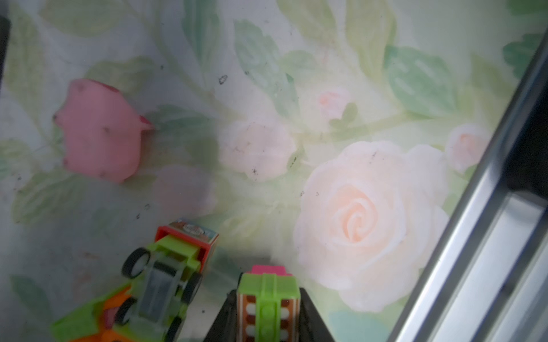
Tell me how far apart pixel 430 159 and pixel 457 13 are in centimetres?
7.0

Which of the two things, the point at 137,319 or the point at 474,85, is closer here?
the point at 137,319

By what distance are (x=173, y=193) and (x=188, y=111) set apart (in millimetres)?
45

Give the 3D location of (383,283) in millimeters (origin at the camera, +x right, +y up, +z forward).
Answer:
(68, -55, 112)

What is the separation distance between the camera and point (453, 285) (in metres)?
0.11

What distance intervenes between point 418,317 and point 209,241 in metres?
0.13

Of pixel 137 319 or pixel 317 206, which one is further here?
pixel 317 206

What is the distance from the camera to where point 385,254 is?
110 mm

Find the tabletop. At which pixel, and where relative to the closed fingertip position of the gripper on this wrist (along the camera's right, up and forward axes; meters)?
(356,89), offset (0.048, 0.098, 0.008)

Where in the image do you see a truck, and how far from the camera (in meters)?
[267, 288], 0.080 meters

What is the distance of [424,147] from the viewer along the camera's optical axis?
0.10 m

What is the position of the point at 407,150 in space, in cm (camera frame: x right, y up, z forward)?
(7.7, 1.7, 10.5)

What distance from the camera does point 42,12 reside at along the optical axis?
10.6 cm

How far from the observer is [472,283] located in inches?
4.30

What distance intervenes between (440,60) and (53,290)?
25.8 cm

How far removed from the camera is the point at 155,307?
79mm

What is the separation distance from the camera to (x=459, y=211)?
0.352 ft

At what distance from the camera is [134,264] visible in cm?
7.9

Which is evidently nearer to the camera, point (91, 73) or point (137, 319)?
point (137, 319)
